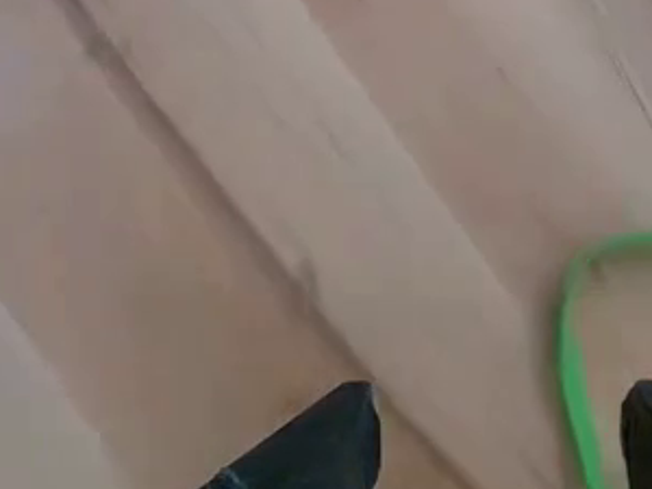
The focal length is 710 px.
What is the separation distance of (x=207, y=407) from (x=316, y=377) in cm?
2.3

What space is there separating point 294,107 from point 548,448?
9.1 centimetres

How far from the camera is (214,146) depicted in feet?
0.519

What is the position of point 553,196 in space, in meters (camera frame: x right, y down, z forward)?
(0.049, -0.011, 0.149)

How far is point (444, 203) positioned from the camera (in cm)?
15.1

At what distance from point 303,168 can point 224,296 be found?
0.032m

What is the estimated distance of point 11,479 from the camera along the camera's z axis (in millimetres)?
153

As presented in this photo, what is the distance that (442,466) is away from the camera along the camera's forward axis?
0.143 m

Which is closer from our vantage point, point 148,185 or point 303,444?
point 303,444

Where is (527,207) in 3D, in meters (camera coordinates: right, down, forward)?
(0.043, -0.008, 0.149)

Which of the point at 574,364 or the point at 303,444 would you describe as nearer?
the point at 303,444

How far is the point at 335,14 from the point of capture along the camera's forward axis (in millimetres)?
159

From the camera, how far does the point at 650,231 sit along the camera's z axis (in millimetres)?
145

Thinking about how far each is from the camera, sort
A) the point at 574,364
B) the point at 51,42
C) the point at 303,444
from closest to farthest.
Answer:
the point at 303,444 < the point at 574,364 < the point at 51,42

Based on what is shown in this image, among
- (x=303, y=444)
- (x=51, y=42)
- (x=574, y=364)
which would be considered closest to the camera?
(x=303, y=444)

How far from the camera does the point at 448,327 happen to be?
14.7 centimetres

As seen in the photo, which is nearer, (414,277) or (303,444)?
(303,444)

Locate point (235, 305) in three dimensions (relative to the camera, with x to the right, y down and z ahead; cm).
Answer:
(-1.8, 1.3, 15.3)

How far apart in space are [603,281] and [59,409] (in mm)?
116

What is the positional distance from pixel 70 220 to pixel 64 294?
0.051 ft

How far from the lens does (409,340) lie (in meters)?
0.148

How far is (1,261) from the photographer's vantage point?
0.522ft

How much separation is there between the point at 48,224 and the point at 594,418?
0.121 meters
